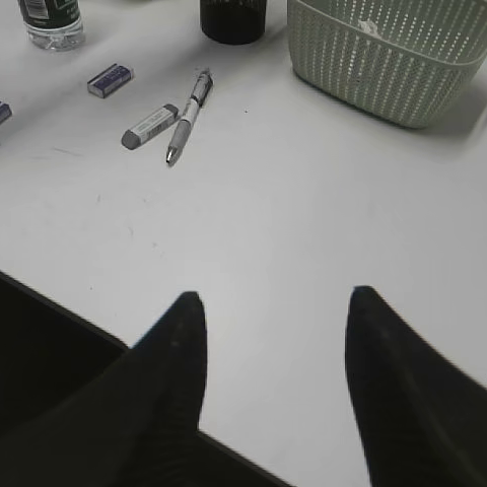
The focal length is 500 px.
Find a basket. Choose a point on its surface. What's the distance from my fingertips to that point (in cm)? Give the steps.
Where the fingertips would meet: pixel (279, 329), depth: about 12.1 cm
Basket: pixel (400, 60), depth: about 45.6 cm
Ahead = object depth - fingertip depth = 45.6 - 12.1 = 33.5 cm
Right of the fingertips: about 10.7 cm
Down from the fingertips: about -17.5 cm
Total distance = sqrt(ahead^2 + right^2 + down^2) = sqrt(33.5^2 + 10.7^2 + (-17.5)^2) = 39.3 cm
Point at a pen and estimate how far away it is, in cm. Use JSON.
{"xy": [204, 83], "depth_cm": 52.3}
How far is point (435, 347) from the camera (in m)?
0.363
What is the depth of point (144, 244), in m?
0.397
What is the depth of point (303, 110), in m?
0.521
